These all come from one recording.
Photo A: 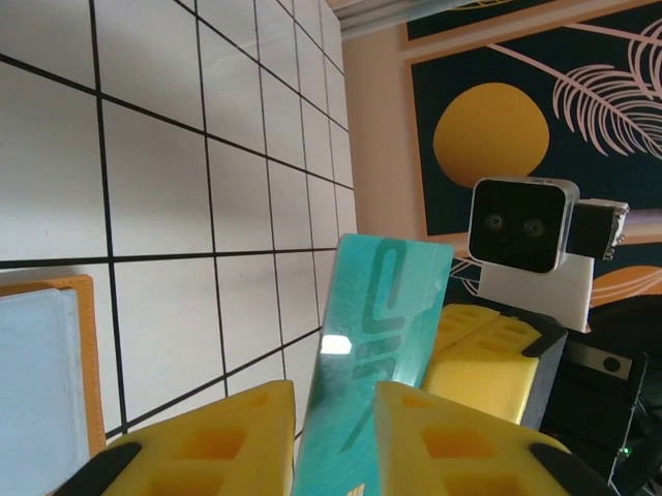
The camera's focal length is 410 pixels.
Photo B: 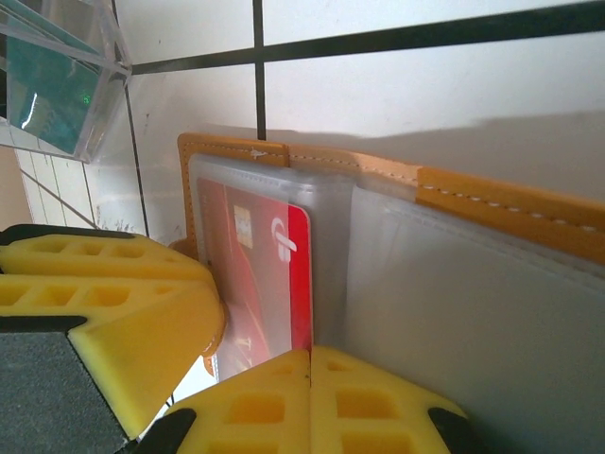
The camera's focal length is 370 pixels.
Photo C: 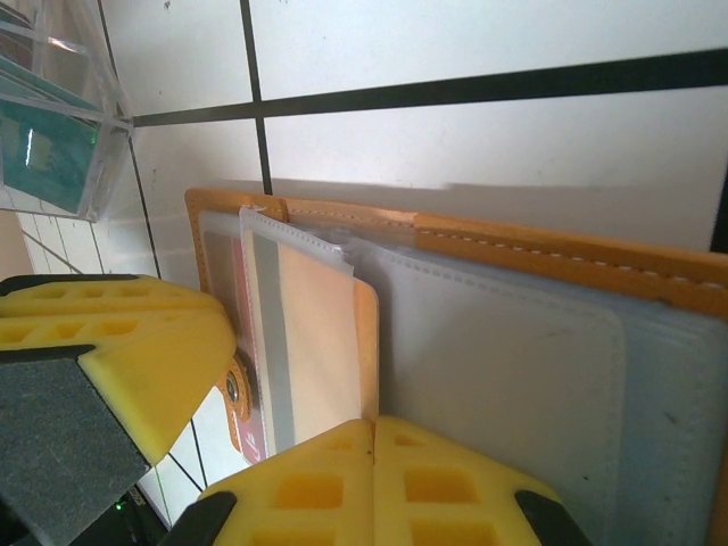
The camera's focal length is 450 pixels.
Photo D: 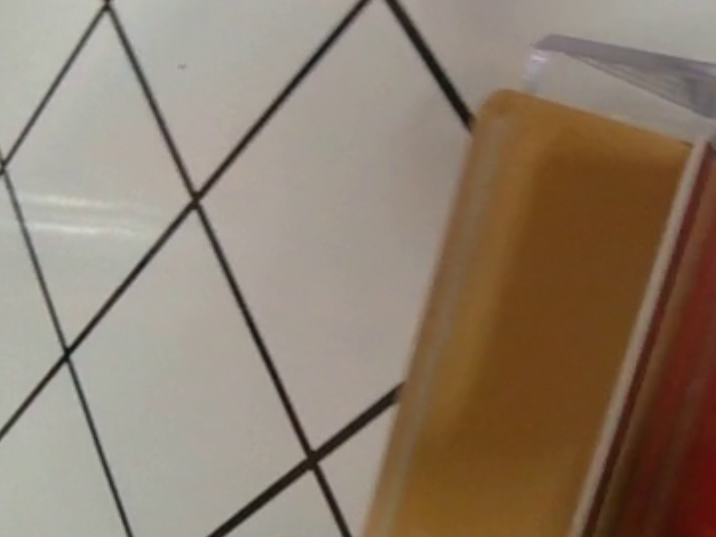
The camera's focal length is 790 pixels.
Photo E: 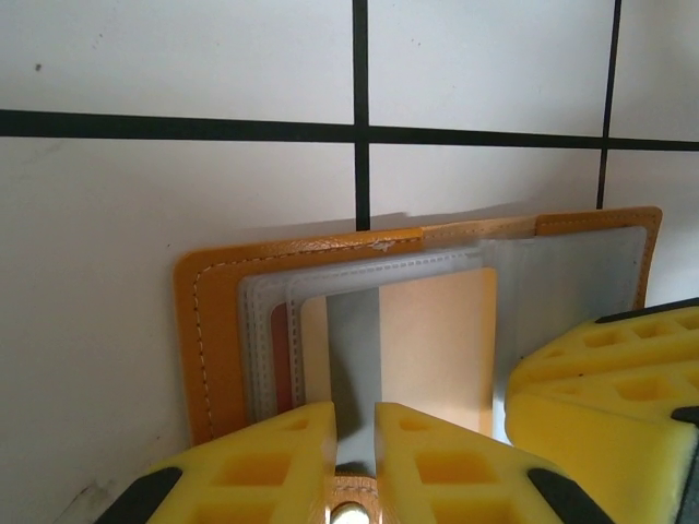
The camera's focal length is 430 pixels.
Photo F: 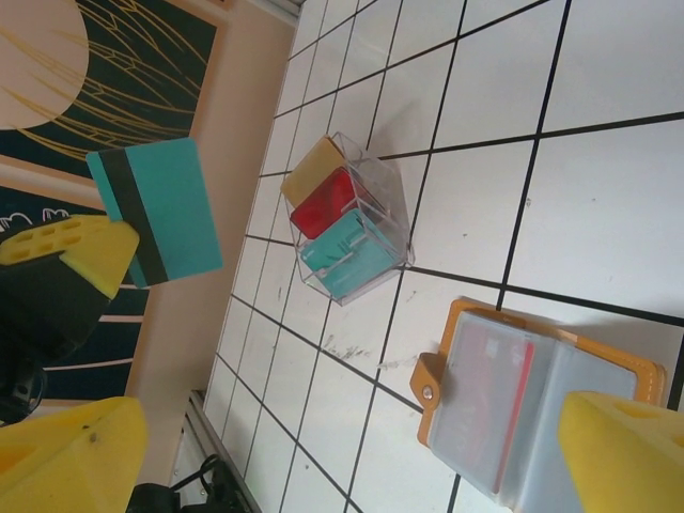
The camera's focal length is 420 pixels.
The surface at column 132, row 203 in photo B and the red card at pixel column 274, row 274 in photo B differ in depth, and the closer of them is the red card at pixel column 274, row 274 in photo B.
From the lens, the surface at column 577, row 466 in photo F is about 9 cm away.
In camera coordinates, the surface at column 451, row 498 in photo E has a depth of 6 cm.
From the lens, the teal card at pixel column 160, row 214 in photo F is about 23 cm away.
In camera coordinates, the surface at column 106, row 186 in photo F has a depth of 22 cm.
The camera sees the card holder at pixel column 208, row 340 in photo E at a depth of 8 cm.
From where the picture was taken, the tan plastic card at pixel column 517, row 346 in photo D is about 12 cm away.
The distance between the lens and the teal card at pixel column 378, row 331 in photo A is 11 cm.
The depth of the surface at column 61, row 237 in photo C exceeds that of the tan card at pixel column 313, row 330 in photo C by 24 cm.
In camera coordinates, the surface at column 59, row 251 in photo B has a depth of 12 cm.
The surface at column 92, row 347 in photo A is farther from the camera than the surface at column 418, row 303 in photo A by 10 cm.
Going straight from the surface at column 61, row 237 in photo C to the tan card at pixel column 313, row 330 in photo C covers 32 cm.
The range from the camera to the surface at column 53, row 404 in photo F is 65 cm.
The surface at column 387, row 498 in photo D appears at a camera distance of 13 cm.
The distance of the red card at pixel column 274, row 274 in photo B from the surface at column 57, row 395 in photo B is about 6 cm.
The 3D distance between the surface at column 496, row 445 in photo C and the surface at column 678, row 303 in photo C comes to 4 cm.
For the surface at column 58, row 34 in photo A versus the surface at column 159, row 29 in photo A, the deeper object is the surface at column 159, row 29 in photo A.
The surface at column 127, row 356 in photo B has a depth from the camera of 9 cm.
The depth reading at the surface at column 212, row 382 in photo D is 27 cm.
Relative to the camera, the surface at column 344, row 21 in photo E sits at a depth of 9 cm.
